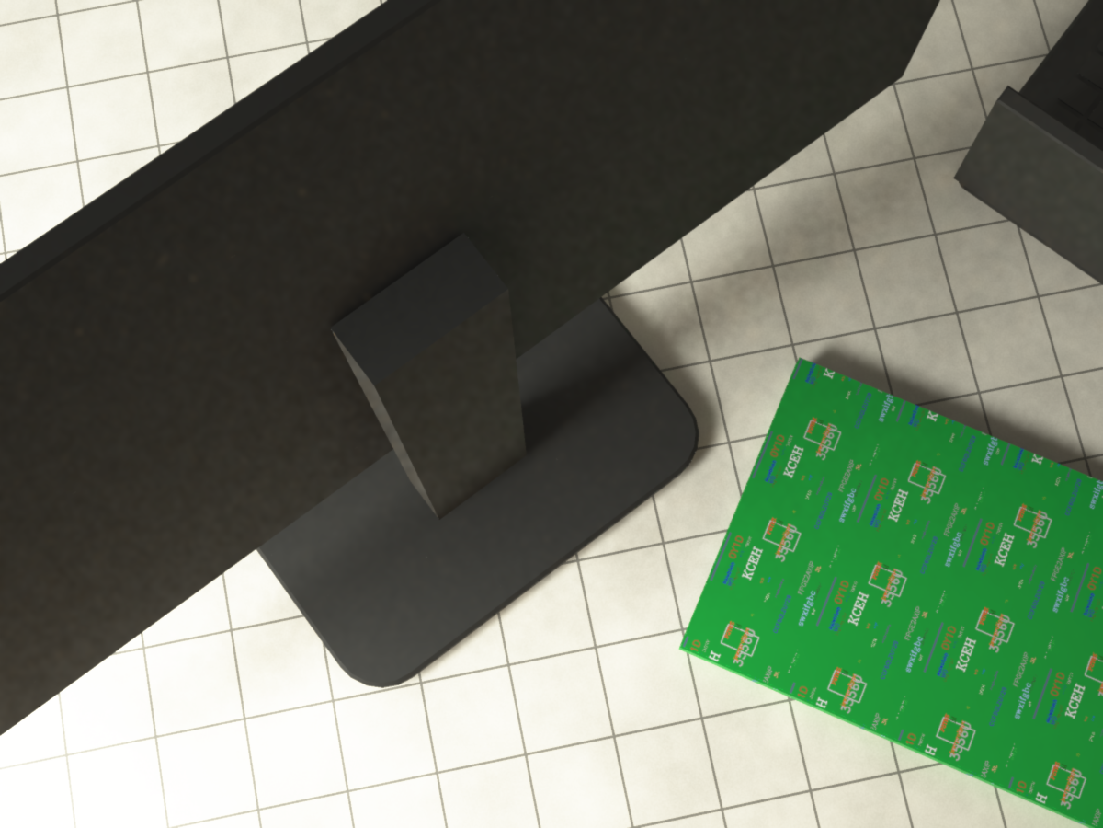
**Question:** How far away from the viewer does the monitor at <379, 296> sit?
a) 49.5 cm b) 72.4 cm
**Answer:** a)

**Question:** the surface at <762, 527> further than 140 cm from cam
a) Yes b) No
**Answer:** b)

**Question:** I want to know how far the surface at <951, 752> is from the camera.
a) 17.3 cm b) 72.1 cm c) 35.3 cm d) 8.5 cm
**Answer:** b)

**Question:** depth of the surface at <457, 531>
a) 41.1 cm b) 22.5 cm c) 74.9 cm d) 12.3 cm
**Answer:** c)

